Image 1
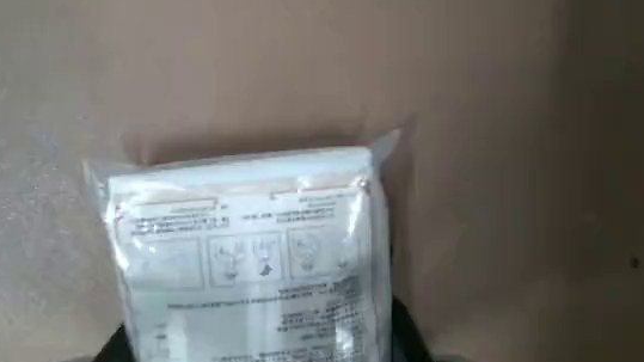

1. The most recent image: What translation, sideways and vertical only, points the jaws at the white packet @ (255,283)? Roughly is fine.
Left: 0 centimeters; up: 3 centimeters
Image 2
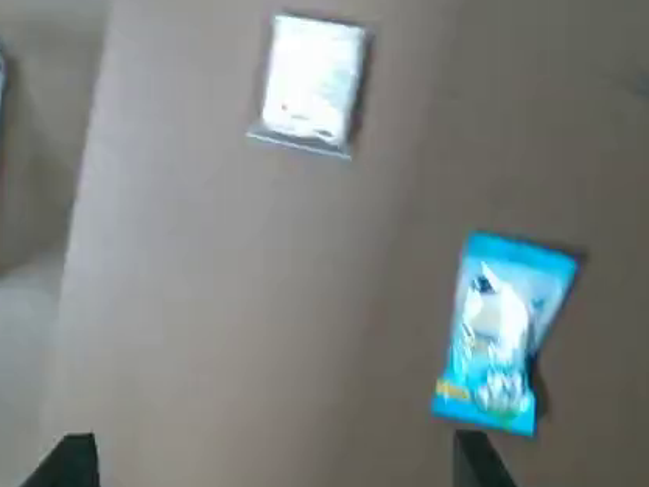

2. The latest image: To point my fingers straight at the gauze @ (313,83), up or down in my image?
Up
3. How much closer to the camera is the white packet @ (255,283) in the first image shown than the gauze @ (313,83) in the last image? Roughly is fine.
40 centimeters
